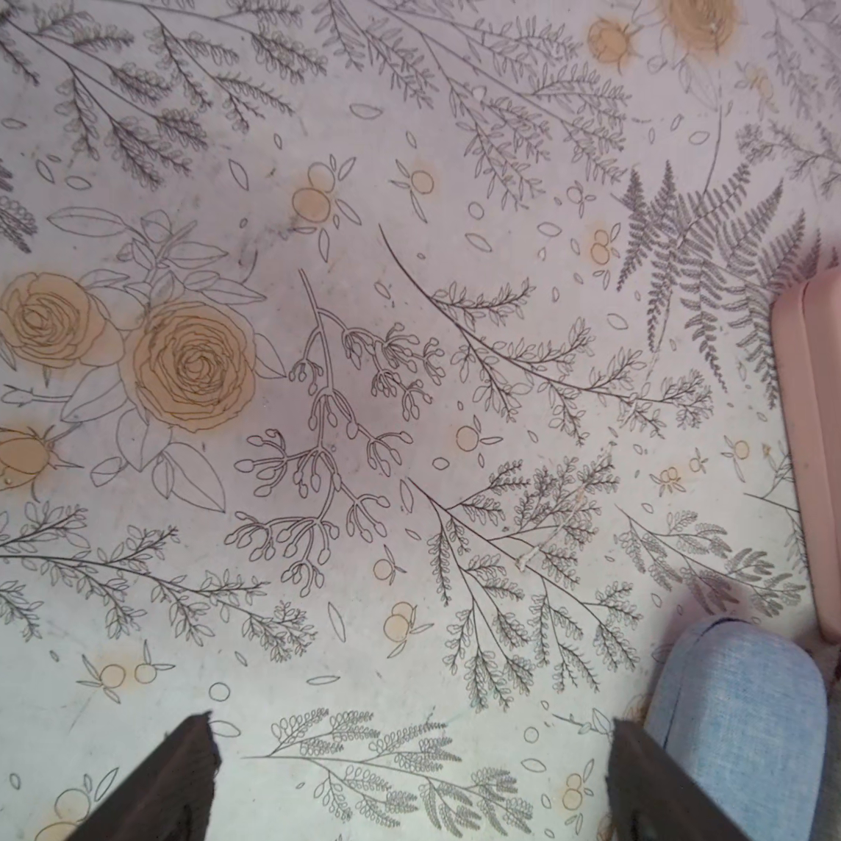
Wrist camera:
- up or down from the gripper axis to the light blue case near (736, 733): down
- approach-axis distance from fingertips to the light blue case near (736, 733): 0.055 metres
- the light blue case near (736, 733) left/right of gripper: right
